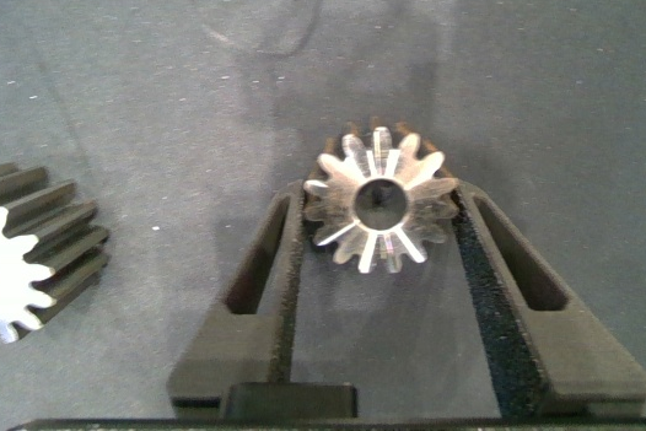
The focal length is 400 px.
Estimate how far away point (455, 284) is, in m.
0.143
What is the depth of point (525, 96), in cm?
12.1
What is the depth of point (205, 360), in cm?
6.7
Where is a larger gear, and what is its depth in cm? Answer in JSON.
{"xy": [380, 208], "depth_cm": 10.8}
